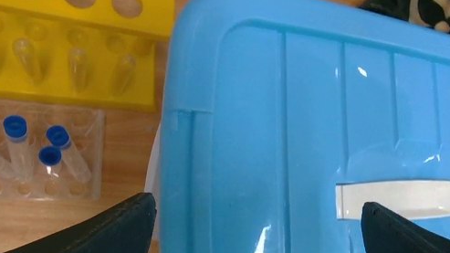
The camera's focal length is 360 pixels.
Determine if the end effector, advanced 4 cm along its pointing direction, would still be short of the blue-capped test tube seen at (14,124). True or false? true
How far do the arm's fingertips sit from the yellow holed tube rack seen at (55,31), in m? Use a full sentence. The yellow holed tube rack seen at (55,31) lies roughly 0.271 m from the fingertips.
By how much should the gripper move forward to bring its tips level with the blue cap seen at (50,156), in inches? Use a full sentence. Along the gripper's pointing direction, the blue cap seen at (50,156) lies ahead of the fingertips by 2.8 in.
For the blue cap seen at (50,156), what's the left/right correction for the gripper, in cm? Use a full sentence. Compared with the fingertips, the blue cap seen at (50,156) sits off to the side by 14.1 cm to the left.
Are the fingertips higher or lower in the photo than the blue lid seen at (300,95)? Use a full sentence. The fingertips are lower in the photo.
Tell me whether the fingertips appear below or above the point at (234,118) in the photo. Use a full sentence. In the photo, the fingertips are below the point at (234,118).
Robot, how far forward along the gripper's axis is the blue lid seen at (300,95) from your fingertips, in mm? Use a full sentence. Ignoring sideways offset, the blue lid seen at (300,95) is ahead of the fingertips along the gripper's pointing direction by 79 mm.
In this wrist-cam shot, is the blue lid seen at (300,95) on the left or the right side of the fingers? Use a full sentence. The lateral correction needed for the blue lid seen at (300,95) is to the right.
